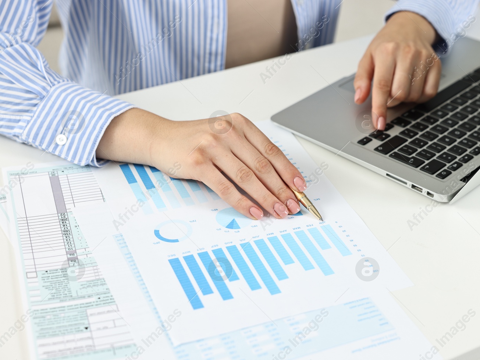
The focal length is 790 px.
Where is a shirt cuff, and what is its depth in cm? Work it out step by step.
Location: (73, 123)
Edge pixels: (21, 141), (128, 103)
Size in pixels = √((128 - 21)² + (141 - 103)²) = 114 px
Physical size ≈ 11.9 cm
Distance from the camera = focal length · physical size / size in pixels = 790 · 11.9 / 114 = 82.5 cm
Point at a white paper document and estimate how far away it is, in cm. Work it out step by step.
Location: (242, 249)
Edge pixels: (112, 225), (406, 277)
Size in pixels = √((406 - 112)² + (277 - 225)²) = 299 px
Physical size ≈ 27.1 cm
Distance from the camera = focal length · physical size / size in pixels = 790 · 27.1 / 299 = 71.6 cm
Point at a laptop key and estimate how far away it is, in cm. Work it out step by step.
Location: (407, 159)
Edge pixels: (389, 155), (423, 163)
Size in pixels = √((423 - 389)² + (163 - 155)²) = 35 px
Physical size ≈ 3.7 cm
Distance from the camera = focal length · physical size / size in pixels = 790 · 3.7 / 35 = 83.5 cm
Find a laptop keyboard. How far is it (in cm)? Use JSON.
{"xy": [463, 117], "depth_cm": 88.7}
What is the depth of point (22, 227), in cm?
72.8
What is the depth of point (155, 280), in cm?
68.0
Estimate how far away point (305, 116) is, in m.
0.897
